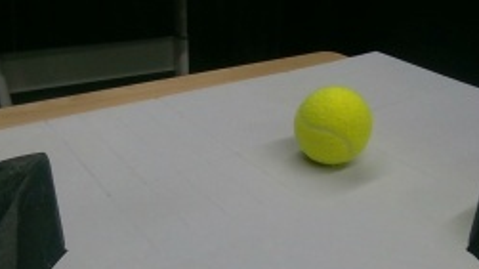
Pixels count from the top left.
Question: I'm about to grab the tennis ball at (334, 115). How wide is it?
Answer: 0.063 m

Question: Quick one: depth of the tennis ball at (334, 115)?
Answer: 0.329 m

